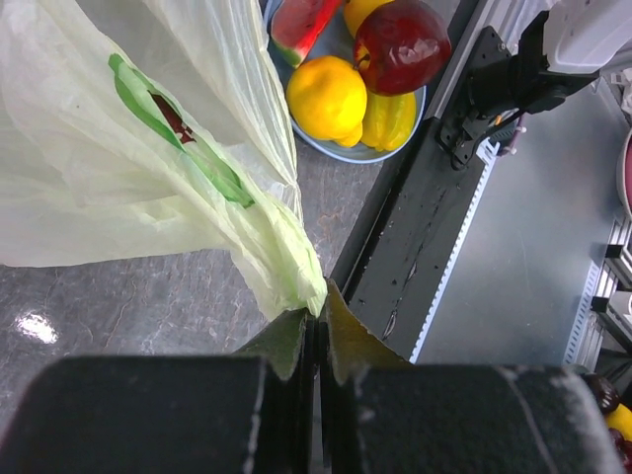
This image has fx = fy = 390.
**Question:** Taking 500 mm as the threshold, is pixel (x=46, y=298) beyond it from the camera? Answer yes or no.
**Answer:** no

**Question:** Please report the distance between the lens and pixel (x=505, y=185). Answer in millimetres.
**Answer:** 567 mm

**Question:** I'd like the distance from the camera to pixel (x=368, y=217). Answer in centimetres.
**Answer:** 44.6 cm

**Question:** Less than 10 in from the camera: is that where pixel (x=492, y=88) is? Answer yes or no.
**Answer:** no

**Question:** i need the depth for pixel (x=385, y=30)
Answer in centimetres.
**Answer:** 31.5 cm

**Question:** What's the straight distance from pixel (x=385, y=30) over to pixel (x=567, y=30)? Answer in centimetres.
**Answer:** 18.1 cm

